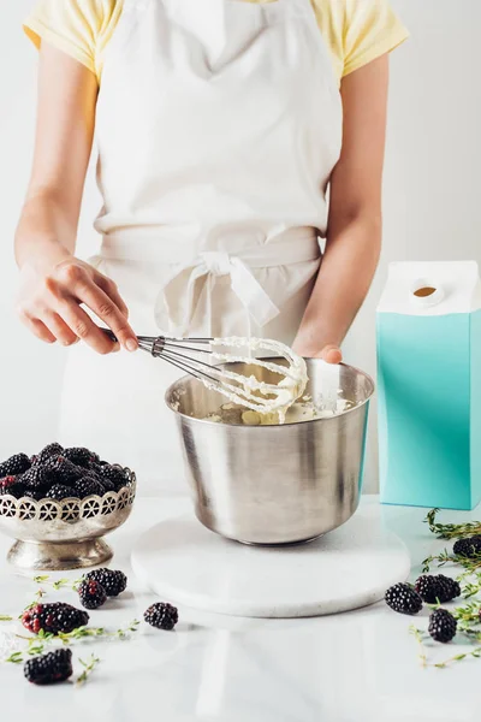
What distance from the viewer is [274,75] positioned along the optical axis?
1.78 m

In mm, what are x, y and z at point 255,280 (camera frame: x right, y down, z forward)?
(29, -152, 1720)

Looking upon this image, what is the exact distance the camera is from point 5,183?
2.67 m

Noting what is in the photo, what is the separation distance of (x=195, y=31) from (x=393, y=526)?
1050 mm

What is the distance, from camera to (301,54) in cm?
179

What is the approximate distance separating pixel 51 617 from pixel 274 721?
0.30 meters

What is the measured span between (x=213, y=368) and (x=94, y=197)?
1.46m

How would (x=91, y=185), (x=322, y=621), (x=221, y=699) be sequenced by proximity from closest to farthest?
(x=221, y=699) < (x=322, y=621) < (x=91, y=185)

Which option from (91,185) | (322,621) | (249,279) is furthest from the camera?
(91,185)

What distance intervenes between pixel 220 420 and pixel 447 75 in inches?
62.2

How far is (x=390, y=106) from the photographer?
2561 millimetres

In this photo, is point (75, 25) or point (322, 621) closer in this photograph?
point (322, 621)

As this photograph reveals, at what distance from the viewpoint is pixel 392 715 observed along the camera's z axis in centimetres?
86

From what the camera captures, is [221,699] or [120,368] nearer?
[221,699]

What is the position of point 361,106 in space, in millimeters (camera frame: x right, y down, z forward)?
(252, -530, 1886)

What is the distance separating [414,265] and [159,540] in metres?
0.59

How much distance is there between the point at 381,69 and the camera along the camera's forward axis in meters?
1.88

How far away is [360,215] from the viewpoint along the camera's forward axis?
1.86 m

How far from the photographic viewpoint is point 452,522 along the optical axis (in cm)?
138

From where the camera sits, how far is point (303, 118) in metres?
1.78

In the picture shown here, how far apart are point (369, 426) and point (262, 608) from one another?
157cm

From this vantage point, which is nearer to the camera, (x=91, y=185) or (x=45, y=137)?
(x=45, y=137)

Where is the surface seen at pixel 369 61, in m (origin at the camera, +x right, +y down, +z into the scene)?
(0.27, -0.61, 1.86)
